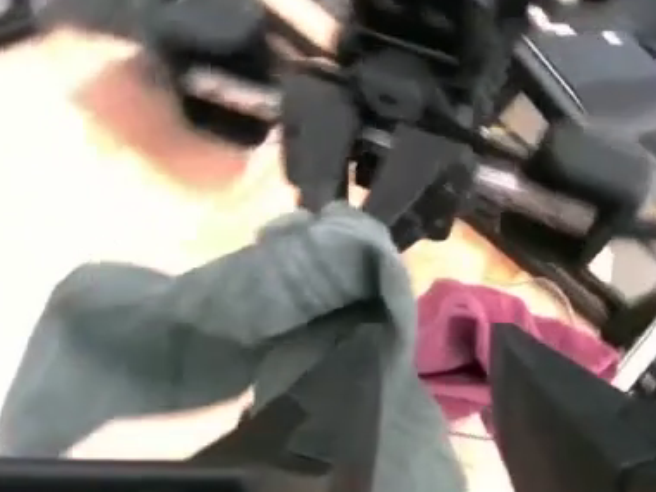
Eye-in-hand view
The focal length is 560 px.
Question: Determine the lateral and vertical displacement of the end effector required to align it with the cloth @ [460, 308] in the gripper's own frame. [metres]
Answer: right by 0.052 metres and down by 0.111 metres

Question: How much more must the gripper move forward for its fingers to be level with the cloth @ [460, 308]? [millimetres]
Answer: about 250 millimetres

